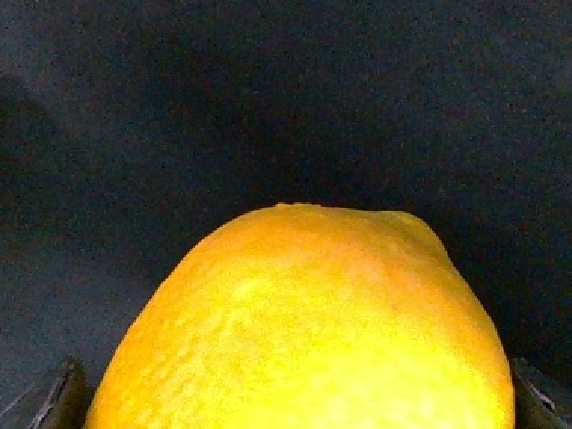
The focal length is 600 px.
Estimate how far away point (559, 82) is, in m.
0.16
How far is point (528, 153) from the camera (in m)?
0.15
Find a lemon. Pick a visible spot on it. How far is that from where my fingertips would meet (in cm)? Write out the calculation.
Where the fingertips would meet: at (283, 381), depth ≈ 10.0 cm
Lemon: at (298, 405), depth ≈ 7.0 cm
Forward = object depth − fingertip depth = 7.0 − 10.0 = -3.0 cm
Right of the fingertips ≈ -0.1 cm
Down from the fingertips ≈ -0.4 cm
Straight-line distance = √(forward² + right² + down²) = √((-3.0)² + (-0.1)² + (-0.4)²) = 3.0 cm
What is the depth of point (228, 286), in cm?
7.9
